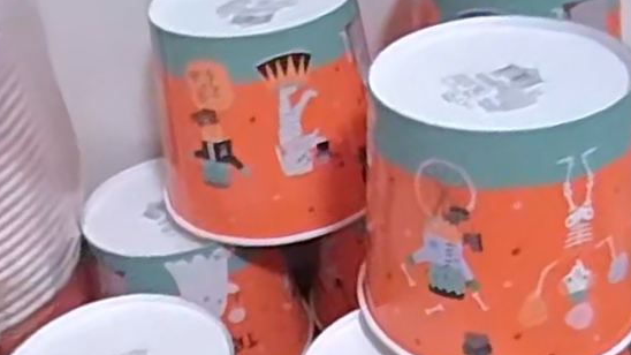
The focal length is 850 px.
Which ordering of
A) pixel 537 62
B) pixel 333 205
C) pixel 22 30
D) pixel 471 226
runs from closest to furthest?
1. pixel 471 226
2. pixel 537 62
3. pixel 22 30
4. pixel 333 205

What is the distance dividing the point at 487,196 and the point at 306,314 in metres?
0.339

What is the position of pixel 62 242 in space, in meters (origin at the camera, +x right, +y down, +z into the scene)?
(-0.159, 0.041, 0.544)

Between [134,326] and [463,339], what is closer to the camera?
[463,339]

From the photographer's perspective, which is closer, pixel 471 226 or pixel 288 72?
pixel 471 226

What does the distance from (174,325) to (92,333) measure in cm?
4.8

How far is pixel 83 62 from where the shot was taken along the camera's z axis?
753 mm

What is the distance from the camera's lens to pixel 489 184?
37.9cm

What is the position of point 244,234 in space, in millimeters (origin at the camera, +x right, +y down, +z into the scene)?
(-46, 37, 553)

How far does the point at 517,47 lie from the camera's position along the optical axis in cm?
45.7

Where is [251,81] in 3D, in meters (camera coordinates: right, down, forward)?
(-0.037, -0.056, 0.503)

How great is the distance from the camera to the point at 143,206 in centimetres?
62.5

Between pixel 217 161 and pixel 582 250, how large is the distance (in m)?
0.236

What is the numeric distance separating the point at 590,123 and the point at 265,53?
0.202 meters

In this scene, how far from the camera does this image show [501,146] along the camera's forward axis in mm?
372

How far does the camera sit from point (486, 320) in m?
0.412

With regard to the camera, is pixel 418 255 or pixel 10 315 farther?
pixel 10 315

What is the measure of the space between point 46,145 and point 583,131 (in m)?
0.320

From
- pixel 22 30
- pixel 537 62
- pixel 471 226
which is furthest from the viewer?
pixel 22 30

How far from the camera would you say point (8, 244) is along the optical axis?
50.7cm

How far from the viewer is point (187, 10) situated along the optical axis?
0.549 metres

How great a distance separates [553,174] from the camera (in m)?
0.376

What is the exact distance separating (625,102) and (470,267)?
0.106 m
